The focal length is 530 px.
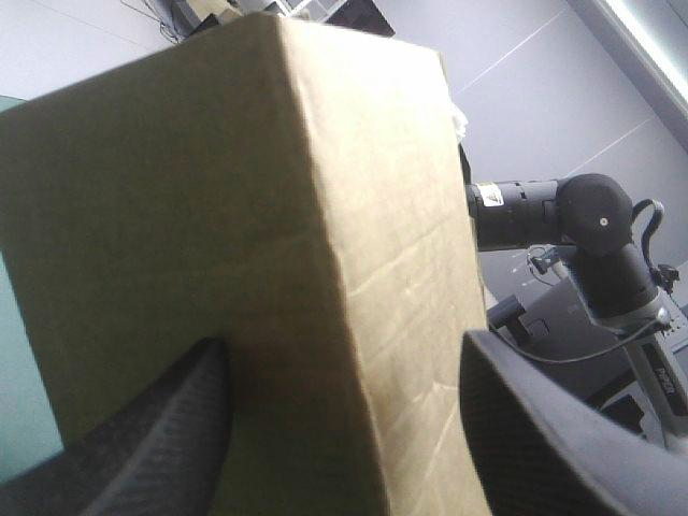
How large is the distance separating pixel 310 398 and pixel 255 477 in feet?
0.093

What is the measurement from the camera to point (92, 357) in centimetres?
13.5

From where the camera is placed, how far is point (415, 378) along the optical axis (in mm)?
133

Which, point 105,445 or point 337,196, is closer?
point 105,445

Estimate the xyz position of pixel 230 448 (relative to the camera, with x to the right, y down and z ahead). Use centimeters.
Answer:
(-2.5, 5.1, 12.4)

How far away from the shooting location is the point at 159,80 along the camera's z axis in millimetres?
107

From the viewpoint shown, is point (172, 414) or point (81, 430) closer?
point (172, 414)

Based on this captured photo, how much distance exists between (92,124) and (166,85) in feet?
0.073

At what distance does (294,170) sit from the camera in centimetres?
10.1

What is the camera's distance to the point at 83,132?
11.8 cm

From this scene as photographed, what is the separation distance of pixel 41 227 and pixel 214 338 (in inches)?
2.08

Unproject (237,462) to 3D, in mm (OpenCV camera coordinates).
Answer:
(-24, 54, 125)

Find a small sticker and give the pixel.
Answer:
[489,196]

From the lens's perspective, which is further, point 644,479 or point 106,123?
point 106,123

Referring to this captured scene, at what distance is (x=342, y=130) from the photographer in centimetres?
11.4

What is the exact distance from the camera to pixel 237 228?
0.109 m

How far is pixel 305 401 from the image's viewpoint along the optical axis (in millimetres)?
112
